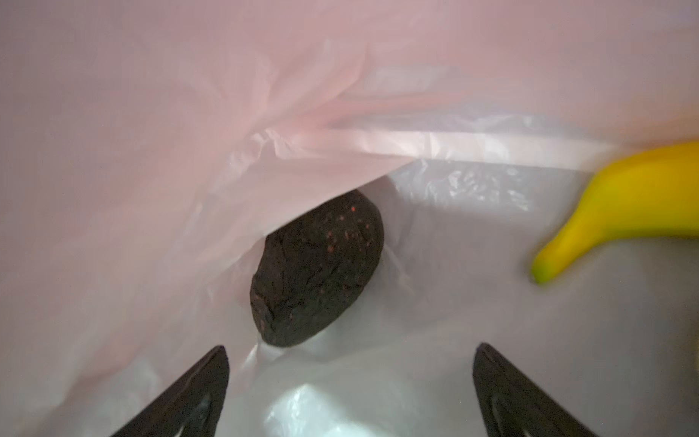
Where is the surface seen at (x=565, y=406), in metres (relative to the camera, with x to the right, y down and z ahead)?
(0.092, 0.075, 0.109)

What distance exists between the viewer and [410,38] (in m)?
0.17

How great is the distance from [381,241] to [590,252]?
0.308 ft

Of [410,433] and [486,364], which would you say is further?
[410,433]

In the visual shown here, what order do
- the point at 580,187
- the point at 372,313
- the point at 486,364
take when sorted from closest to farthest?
1. the point at 486,364
2. the point at 580,187
3. the point at 372,313

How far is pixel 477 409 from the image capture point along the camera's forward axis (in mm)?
122

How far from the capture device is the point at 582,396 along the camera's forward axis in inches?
4.24

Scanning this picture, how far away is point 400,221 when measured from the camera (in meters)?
0.15

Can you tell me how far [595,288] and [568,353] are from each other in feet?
0.09

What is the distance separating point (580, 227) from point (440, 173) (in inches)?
2.56

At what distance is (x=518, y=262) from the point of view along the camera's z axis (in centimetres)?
12.3

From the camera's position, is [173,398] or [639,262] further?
[639,262]

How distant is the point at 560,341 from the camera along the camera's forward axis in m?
0.11

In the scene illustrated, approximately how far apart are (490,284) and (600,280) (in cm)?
4.2

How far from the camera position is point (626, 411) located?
102 mm

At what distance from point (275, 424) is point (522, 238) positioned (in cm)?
18.0

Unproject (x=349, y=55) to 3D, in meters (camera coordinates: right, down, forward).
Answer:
(0.000, -0.113, 0.188)

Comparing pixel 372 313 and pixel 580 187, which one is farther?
pixel 372 313

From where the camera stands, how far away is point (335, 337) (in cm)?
15.6

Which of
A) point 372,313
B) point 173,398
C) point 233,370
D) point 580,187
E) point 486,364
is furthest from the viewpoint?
point 233,370

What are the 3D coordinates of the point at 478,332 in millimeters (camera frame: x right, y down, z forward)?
(63, 52, 126)

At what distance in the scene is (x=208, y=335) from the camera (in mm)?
205
